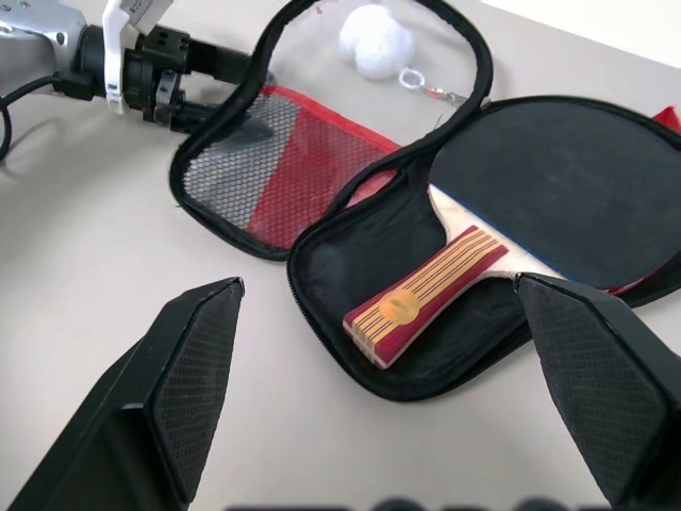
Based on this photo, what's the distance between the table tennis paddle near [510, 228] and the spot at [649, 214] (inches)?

Around 3.5 inches

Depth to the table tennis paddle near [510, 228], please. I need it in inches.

Around 10.2 inches

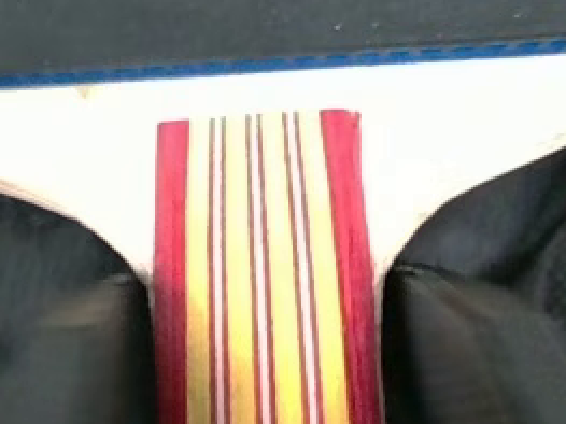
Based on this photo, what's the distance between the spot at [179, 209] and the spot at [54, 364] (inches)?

Around 1.2 inches

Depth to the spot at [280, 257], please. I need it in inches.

Around 3.8 inches

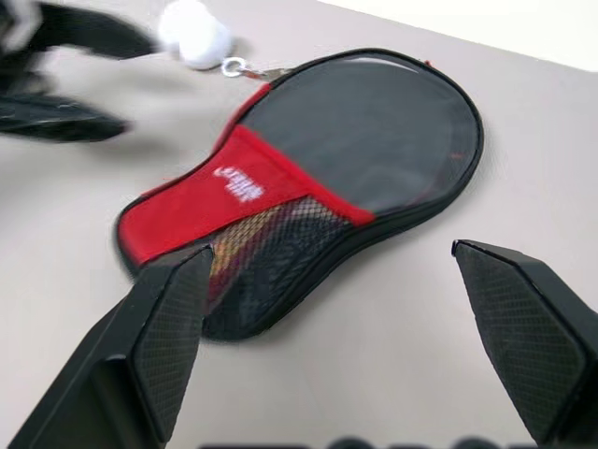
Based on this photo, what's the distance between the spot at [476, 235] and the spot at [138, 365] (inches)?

Around 9.1 inches

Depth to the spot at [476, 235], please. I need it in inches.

Around 9.4 inches

